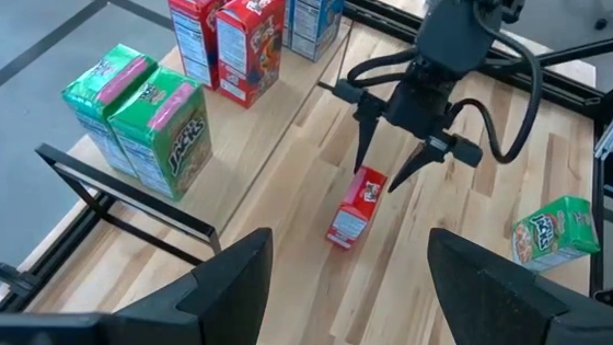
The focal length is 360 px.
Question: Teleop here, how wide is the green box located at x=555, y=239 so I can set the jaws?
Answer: 0.08 m

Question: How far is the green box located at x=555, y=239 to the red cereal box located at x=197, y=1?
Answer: 0.54 m

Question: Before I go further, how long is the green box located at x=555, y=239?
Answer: 0.12 m

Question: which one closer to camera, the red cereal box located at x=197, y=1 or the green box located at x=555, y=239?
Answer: the red cereal box

